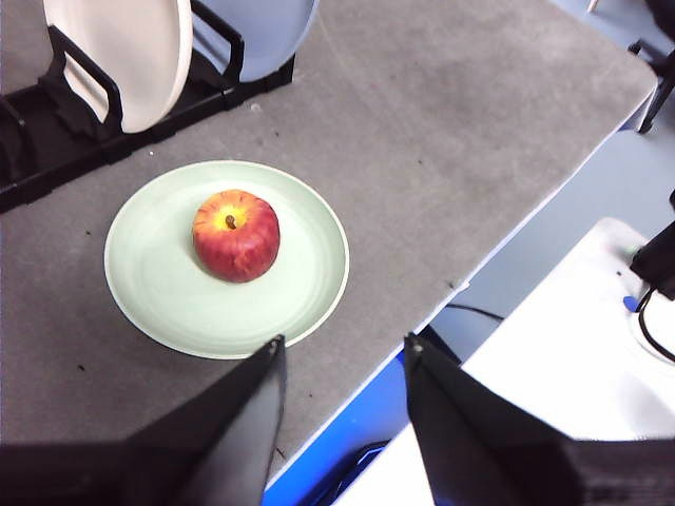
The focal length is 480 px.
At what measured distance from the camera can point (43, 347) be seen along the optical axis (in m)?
0.35

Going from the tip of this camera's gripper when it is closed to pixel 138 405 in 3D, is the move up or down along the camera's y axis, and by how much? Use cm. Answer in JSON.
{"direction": "down", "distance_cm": 8.2}

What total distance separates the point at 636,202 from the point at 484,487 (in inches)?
71.78

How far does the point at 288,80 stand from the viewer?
0.56 metres

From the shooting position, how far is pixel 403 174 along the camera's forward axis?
0.52 metres

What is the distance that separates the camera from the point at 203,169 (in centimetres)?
44.0

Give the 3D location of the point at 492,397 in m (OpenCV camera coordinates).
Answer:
(0.028, 0.028, 0.093)

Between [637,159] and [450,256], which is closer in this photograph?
[450,256]

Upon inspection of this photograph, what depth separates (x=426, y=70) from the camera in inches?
24.75

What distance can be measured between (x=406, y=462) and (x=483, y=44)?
0.58 m

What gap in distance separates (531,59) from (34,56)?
0.63 metres

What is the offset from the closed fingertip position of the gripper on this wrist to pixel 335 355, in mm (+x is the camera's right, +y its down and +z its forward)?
(-8, 58, 263)

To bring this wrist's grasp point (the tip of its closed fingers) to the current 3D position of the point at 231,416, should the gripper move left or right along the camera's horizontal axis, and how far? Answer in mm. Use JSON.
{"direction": "left", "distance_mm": 21}

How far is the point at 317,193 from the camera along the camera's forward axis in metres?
0.48

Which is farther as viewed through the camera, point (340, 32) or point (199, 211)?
point (340, 32)

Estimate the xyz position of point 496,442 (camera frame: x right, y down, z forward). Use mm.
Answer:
(24, 30, 77)

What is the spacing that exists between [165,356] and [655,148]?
2.00 m

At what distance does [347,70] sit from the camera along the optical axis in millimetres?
596

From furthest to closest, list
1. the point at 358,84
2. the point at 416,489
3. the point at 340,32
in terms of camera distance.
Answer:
the point at 340,32, the point at 358,84, the point at 416,489

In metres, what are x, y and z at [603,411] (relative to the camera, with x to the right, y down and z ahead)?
(0.224, 0.137, 0.417)

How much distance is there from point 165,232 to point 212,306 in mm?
83

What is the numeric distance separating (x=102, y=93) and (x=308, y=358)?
33.0cm

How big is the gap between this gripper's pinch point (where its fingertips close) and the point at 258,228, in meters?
0.25

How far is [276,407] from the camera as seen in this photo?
0.383ft

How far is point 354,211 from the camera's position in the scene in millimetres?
481

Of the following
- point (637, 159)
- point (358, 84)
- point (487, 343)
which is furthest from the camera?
point (637, 159)

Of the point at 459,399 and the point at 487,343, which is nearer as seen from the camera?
the point at 459,399
